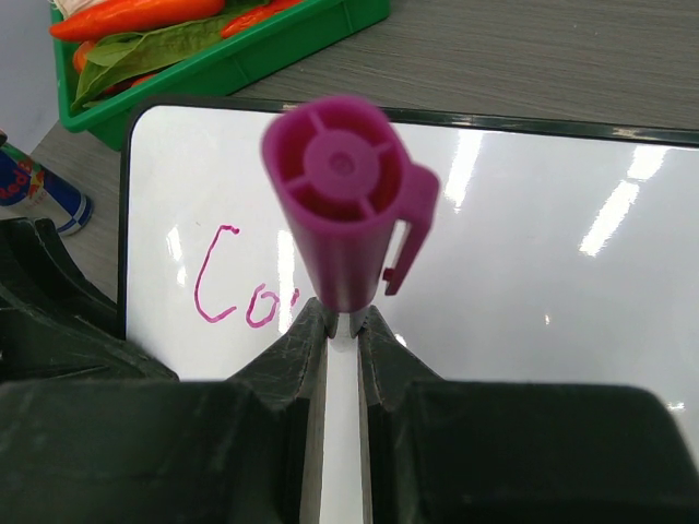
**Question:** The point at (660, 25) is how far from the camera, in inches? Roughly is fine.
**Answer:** 15 in.

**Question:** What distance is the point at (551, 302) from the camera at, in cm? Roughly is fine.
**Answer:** About 16 cm.

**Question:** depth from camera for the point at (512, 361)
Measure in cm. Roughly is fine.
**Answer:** Somewhere near 17 cm.

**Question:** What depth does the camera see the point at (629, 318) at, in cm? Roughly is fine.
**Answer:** About 15 cm.

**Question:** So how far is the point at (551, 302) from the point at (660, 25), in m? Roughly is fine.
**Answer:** Best guess: 0.37 m.

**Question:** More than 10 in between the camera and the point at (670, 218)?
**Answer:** nope

